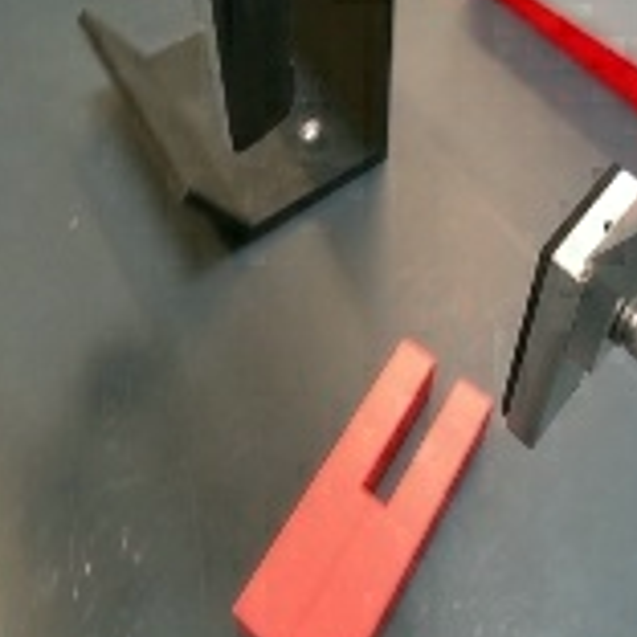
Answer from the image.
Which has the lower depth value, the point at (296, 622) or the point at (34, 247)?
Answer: the point at (296, 622)
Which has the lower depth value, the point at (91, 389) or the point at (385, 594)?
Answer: the point at (385, 594)
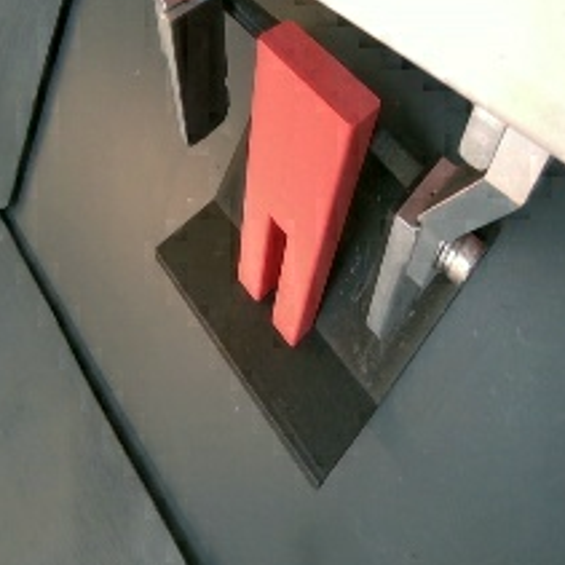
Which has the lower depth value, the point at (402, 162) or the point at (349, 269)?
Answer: the point at (402, 162)
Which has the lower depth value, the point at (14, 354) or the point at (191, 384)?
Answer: the point at (191, 384)
